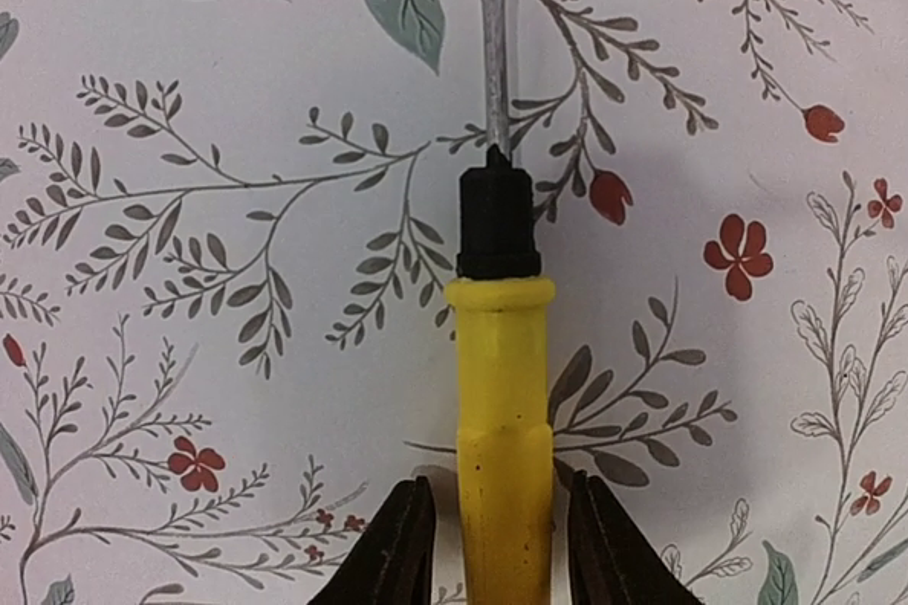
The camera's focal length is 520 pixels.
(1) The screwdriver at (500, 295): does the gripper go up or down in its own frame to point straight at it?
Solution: up
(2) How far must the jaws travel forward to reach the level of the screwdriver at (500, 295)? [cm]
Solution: 0.8 cm
